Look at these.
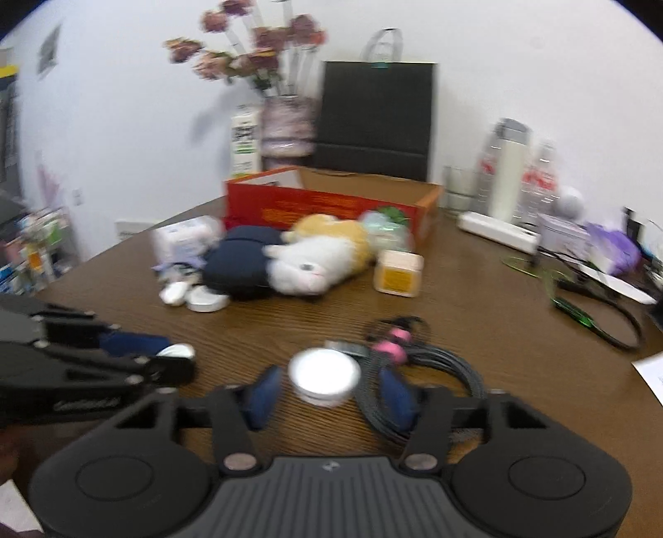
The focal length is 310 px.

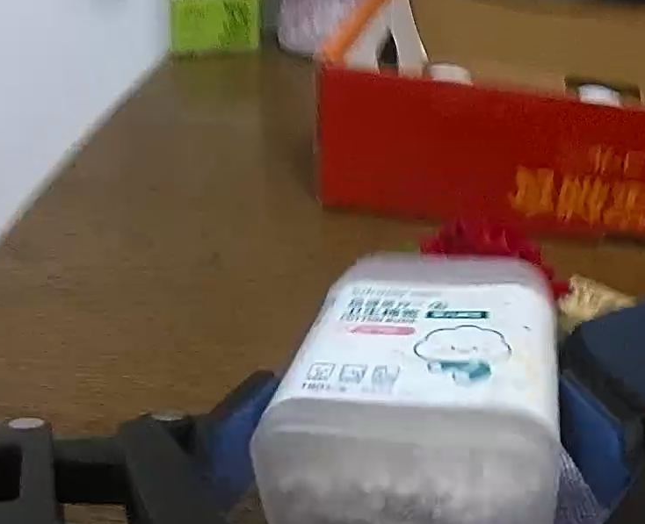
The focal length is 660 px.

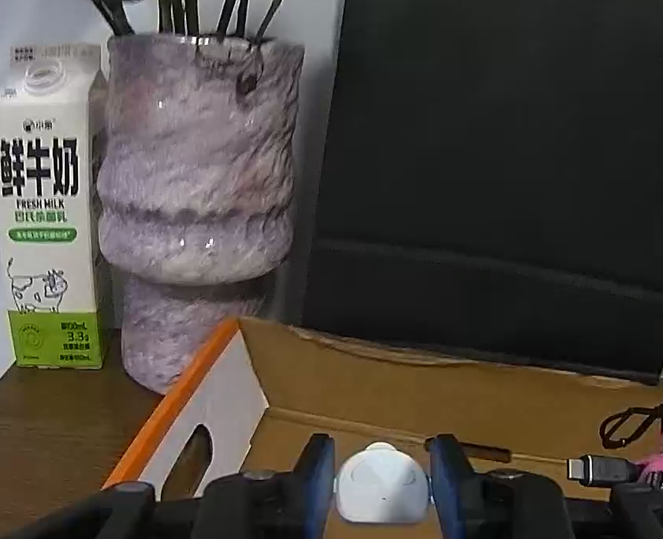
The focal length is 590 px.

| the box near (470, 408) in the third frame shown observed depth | 36.2 centimeters |
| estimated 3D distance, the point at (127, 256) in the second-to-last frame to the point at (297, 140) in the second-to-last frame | 13.5 centimeters |
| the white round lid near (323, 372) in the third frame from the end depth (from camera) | 19.2 centimeters |
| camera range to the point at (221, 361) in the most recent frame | 33.8 centimeters |
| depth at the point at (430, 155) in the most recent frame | 33.9 centimeters |
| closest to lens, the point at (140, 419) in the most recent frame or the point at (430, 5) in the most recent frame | The point at (430, 5) in the most recent frame |
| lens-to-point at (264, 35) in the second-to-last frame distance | 54.1 centimeters |
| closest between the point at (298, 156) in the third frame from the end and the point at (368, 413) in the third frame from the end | The point at (368, 413) in the third frame from the end |
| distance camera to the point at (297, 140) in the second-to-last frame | 37.1 centimeters |
